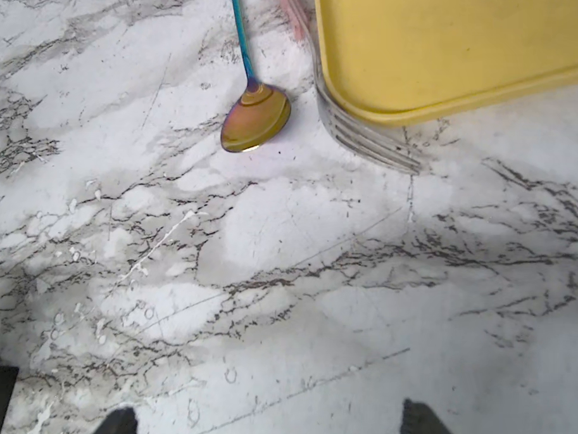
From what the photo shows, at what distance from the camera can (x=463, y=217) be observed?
18.1 cm

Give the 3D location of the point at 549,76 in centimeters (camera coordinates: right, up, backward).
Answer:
(10.7, 5.4, -18.0)

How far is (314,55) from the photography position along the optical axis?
0.222m

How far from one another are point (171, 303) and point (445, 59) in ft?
0.570

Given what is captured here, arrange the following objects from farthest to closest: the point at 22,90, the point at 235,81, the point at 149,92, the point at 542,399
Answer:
the point at 22,90
the point at 149,92
the point at 235,81
the point at 542,399

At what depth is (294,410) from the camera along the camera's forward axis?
0.576 ft

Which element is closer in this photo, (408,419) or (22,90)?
(408,419)

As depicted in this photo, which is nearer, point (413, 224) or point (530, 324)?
point (530, 324)

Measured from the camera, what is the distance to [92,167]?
0.264 metres

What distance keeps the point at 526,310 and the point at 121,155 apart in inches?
8.84

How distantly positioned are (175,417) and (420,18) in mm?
215

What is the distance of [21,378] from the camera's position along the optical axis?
0.225 metres

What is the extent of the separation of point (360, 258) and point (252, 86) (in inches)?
4.36

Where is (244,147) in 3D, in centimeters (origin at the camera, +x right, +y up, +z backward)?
(-2.3, 3.3, -21.2)

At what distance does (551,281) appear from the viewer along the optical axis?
0.163m

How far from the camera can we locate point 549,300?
0.161 m

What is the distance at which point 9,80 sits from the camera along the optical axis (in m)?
0.333

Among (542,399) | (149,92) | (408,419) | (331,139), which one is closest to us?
(408,419)

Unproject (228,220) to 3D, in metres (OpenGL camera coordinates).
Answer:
(-0.032, -0.001, -0.218)

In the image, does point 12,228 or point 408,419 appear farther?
point 12,228

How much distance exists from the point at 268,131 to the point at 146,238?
0.289 ft

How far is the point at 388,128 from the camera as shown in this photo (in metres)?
0.204

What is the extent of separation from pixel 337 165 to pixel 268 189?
0.036 m
